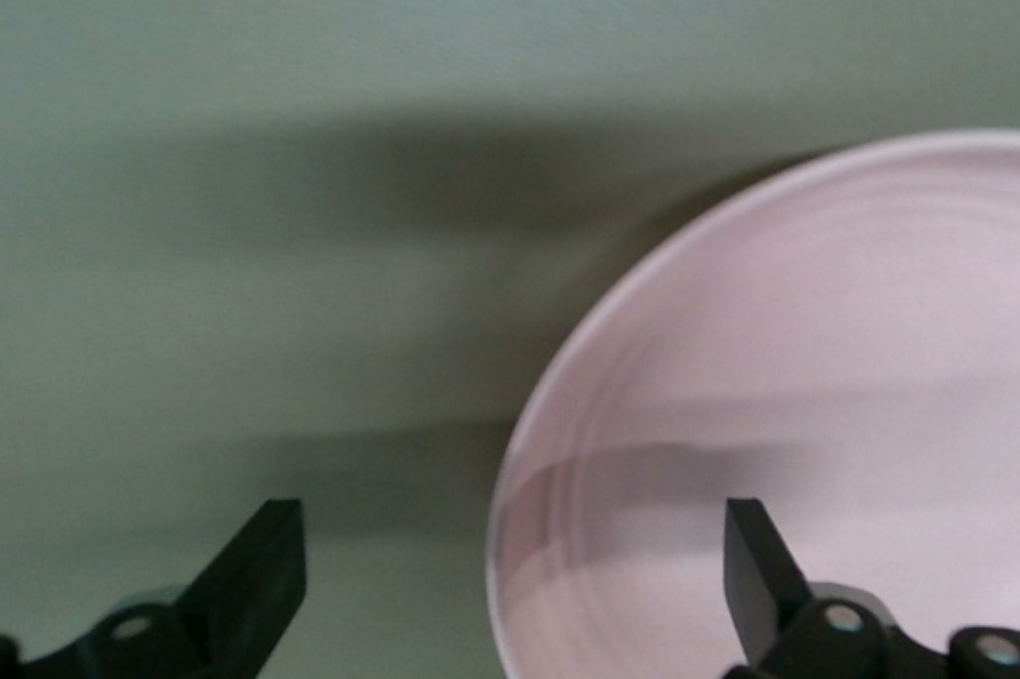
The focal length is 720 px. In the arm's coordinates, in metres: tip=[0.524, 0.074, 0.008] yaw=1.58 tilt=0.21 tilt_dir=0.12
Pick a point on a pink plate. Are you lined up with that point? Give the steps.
Pink plate: pixel (850, 420)
Going straight down, the gripper lands at: (516, 515)
Offset right in the image ~ 0.081 m
Offset up in the image ~ 0.014 m
Image right, in the arm's axes = (cos(yaw), sin(yaw)) = (cos(1.58), sin(1.58)) = (-0.009, 1.000)
Image up, in the arm's axes = (-sin(yaw), cos(yaw)) = (-1.000, -0.009)
Move = offset right * image right + offset up * image up = 0.081 * (-0.009, 1.000) + 0.014 * (-1.000, -0.009) = (-0.015, 0.081) m
New position = tip + move = (0.524, 0.074) + (-0.015, 0.081) = (0.509, 0.155) m
Distance to move = sqrt((-0.015)**2 + 0.081**2) = 0.082 m
Lined up (within 0.02 m)? 0.082 >= 0.02, so no
